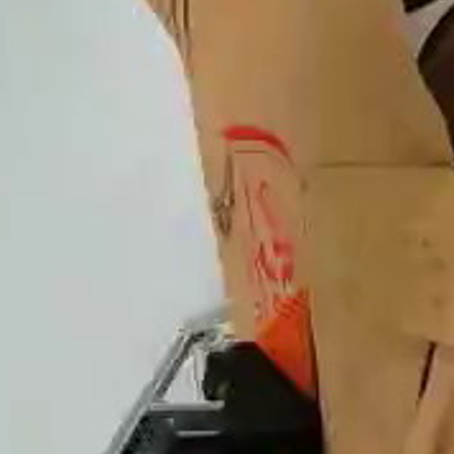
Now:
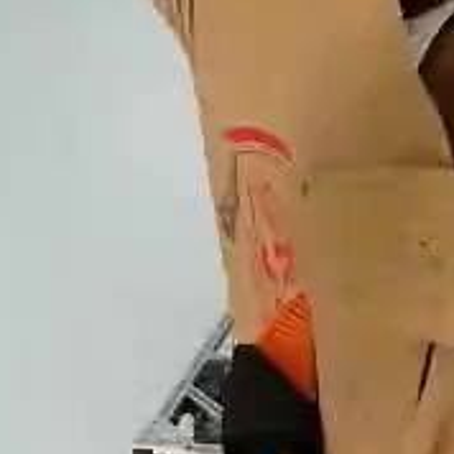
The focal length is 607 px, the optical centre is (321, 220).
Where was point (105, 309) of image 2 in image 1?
[44, 340]
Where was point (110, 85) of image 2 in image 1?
[7, 70]
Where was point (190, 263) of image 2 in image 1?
[134, 277]
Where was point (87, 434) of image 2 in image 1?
out of view
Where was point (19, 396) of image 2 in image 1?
out of view
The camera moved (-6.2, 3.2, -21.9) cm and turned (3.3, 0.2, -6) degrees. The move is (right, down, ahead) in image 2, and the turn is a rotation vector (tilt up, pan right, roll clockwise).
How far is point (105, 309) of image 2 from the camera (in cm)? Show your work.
In image 1: (44, 340)
Lens distortion: small
With the camera's turn undone = (44, 340) rotated by (-3.3, -0.2, 6) degrees = (25, 347)
Shift in x = 25 - 105 = -80 px
Pixels from centre = 25 - 321 = -296 px
Depth = (focal length * move right - pixels from centre * move ahead) / shift = (607 * (-6.2) - (-296) * (-21.9)) / (-80) = (-3763.4 - 6482.4) / (-80) = -10245.8 / (-80) = 128.1 cm
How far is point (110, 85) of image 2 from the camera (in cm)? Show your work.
In image 1: (7, 70)
Lens distortion: small
With the camera's turn undone = (7, 70) rotated by (-3.3, -0.2, 6) degrees = (24, 75)
Shift in x = 24 - 110 = -86 px
Pixels from centre = 24 - 321 = -297 px
Depth = (focal length * move right - pixels from centre * move ahead) / shift = (607 * (-6.2) - (-297) * (-21.9)) / (-86) = (-3763.4 - 6504.3) / (-86) = -10267.7 / (-86) = 119.4 cm
